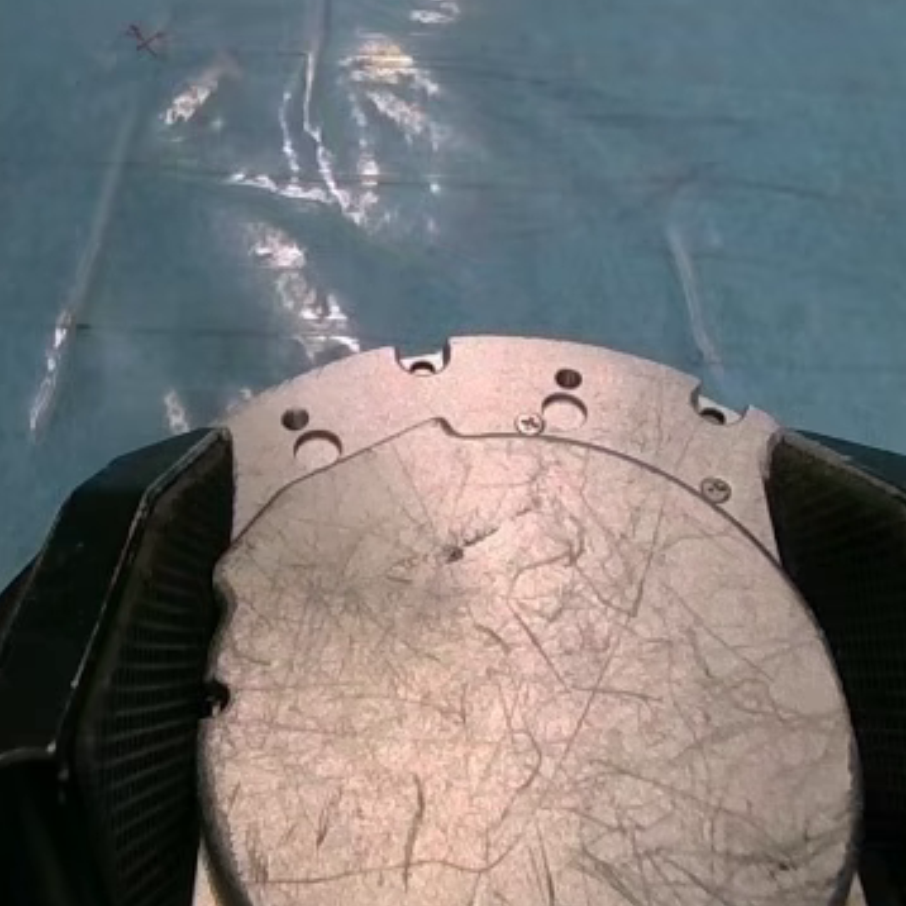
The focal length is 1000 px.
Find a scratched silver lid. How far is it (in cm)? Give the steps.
Location: (532, 730)
Endpoints: (216, 655), (826, 655)
Apparent size = 826 − 216 = 610 px
Real size ≈ 5.0 cm
Depth = focal length × real size / apparent size = 1000 × 5.0 / 610 = 8.2 cm
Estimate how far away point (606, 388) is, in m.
0.107
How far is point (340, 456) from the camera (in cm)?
10.3
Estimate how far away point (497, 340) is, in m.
0.112
